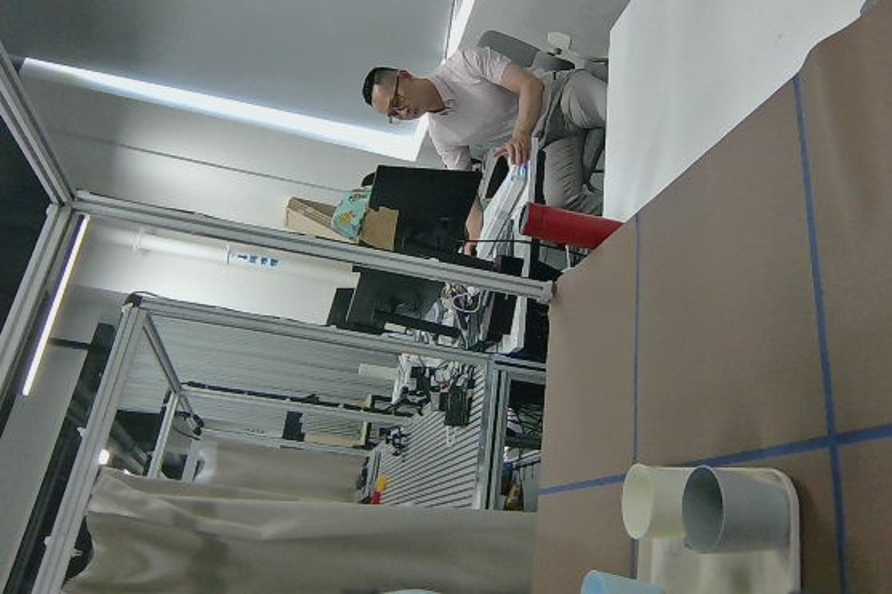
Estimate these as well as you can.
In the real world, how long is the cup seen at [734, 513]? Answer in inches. 3.8 in
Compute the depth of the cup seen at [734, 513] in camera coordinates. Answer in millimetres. 654 mm
